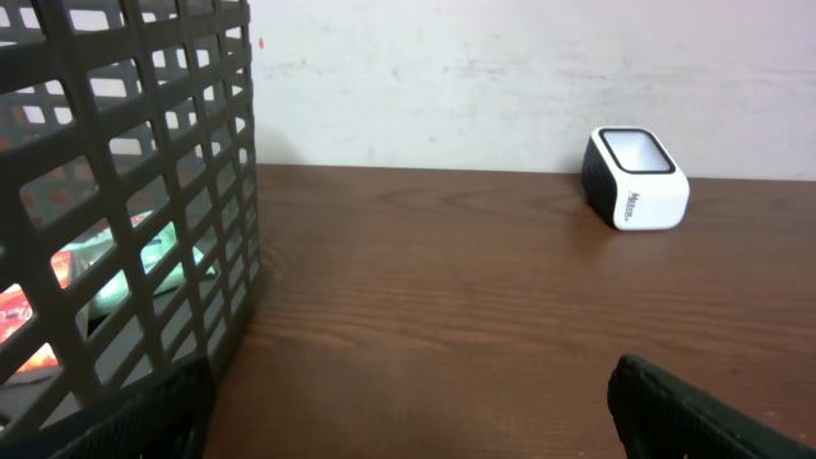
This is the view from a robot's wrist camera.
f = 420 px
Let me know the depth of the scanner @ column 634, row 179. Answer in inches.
18.0 in
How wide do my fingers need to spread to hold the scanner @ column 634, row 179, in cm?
11.9 cm
